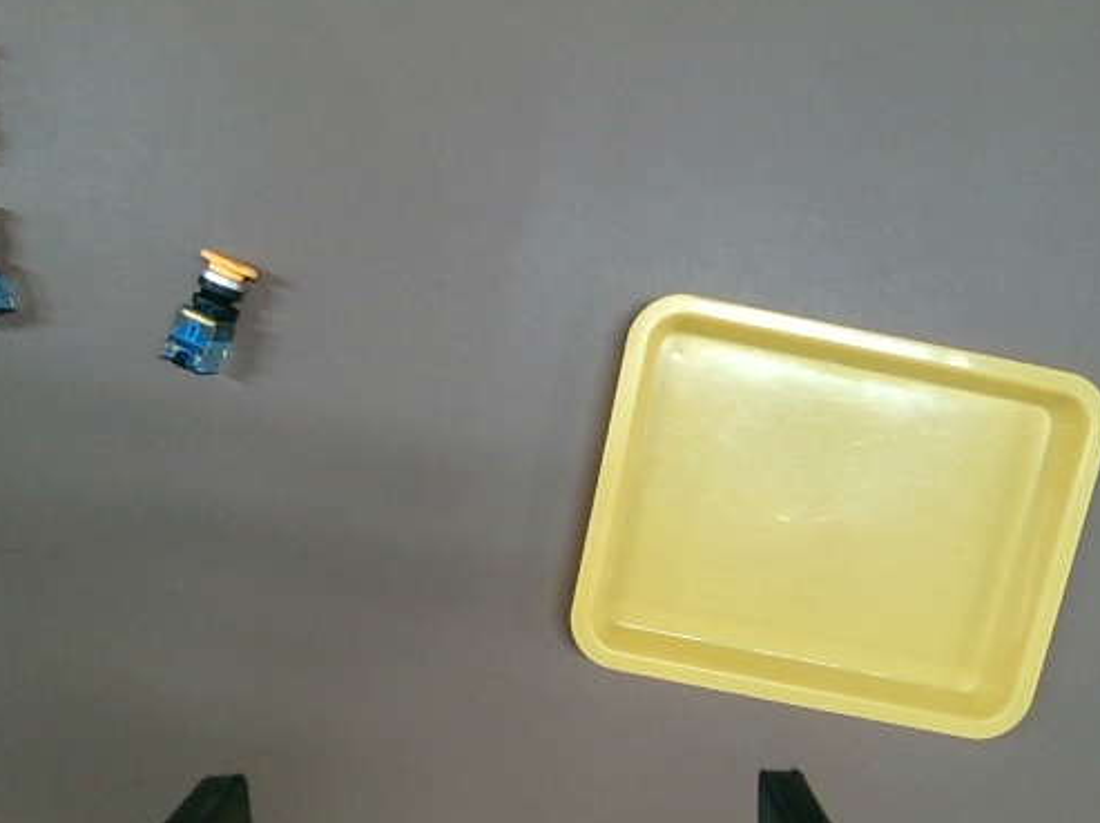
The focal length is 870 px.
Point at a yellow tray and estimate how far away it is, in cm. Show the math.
Pixel: (837, 514)
Opposite edges: (602, 472), (1070, 565)
Size in the image = sqrt((1070 - 602)^2 + (565 - 472)^2) = 477 px
Actual size: about 33.2 cm
Distance from the camera = focal length * actual size / size in the image = 870 * 33.2 / 477 = 60.6 cm
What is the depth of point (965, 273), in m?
0.59
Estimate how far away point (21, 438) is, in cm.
62.2
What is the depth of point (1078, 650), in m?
0.63
